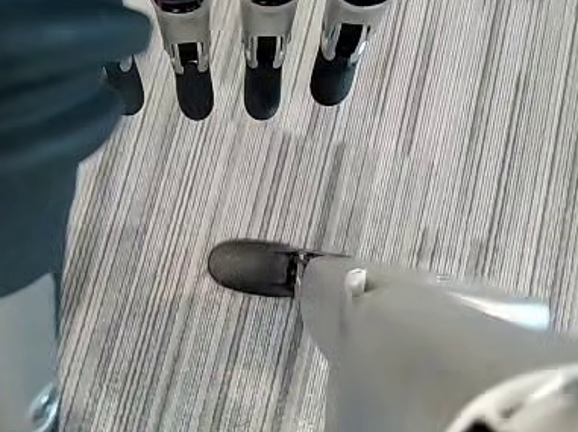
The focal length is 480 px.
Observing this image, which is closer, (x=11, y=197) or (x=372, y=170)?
(x=11, y=197)

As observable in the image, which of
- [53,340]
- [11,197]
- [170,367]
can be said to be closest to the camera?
[11,197]

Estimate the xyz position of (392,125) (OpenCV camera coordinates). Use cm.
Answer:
(12.4, -11.3, 61.9)

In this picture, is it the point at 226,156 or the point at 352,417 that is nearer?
the point at 352,417

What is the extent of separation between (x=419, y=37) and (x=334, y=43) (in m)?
0.52

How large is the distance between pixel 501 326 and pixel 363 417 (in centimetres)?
3.3

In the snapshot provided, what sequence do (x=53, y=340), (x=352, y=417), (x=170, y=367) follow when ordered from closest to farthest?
1. (x=53, y=340)
2. (x=352, y=417)
3. (x=170, y=367)

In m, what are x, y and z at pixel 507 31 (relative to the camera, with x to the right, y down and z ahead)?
(0.271, -0.234, 0.657)

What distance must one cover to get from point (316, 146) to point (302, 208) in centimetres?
8.0

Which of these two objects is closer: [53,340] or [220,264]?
[53,340]

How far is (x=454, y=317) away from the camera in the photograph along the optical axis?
115mm

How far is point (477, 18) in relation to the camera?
65.5 centimetres

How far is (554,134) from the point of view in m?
0.65

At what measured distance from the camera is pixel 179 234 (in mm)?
568

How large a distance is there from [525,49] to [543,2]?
2.69 inches

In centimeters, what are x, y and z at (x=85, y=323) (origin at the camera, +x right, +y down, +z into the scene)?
(-24.5, 13.0, 54.6)

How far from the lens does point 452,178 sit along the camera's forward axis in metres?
0.62

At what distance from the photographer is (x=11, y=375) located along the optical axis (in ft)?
0.22

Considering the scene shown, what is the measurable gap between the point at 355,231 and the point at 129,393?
331mm

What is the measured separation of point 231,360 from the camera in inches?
21.76

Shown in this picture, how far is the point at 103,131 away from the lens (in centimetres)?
6.5

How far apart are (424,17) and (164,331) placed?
1.681 feet

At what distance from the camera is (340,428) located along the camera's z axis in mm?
112
